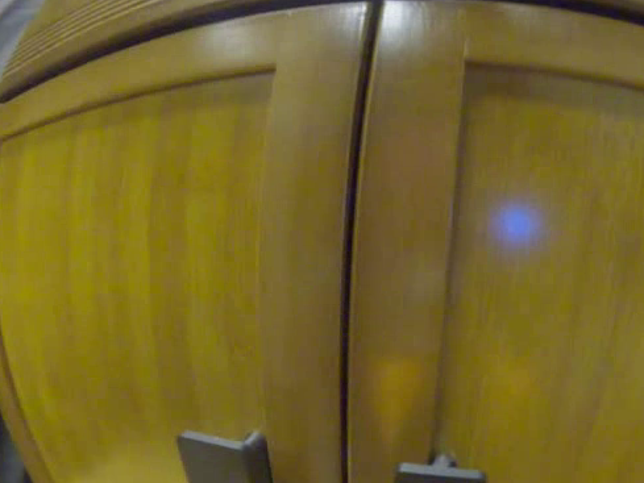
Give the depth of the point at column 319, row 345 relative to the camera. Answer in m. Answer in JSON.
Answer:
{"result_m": 0.132}
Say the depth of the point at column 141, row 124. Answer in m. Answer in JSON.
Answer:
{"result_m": 0.161}
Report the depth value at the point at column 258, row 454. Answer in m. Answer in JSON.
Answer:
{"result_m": 0.136}
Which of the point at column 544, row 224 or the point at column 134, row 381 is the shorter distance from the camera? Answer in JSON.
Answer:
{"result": "point at column 544, row 224"}
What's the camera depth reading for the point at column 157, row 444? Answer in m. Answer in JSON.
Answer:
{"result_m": 0.180}
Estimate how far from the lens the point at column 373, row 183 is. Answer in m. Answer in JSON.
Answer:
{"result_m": 0.121}
